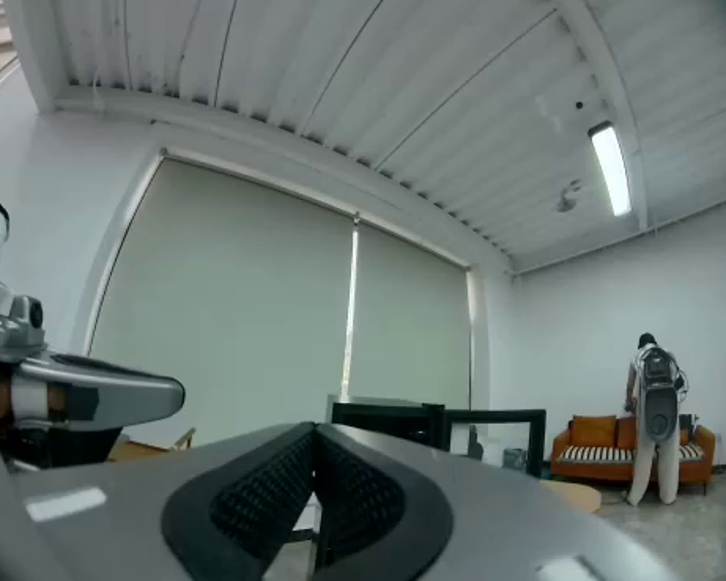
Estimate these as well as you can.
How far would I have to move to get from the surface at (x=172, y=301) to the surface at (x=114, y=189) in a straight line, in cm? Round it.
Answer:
89
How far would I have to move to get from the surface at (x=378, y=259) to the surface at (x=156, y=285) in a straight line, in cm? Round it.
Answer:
187
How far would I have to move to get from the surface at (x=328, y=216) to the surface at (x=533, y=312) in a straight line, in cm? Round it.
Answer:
310
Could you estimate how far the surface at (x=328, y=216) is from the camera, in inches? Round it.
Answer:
83
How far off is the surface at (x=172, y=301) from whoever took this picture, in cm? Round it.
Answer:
122
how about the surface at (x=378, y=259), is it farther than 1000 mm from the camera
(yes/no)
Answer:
Yes
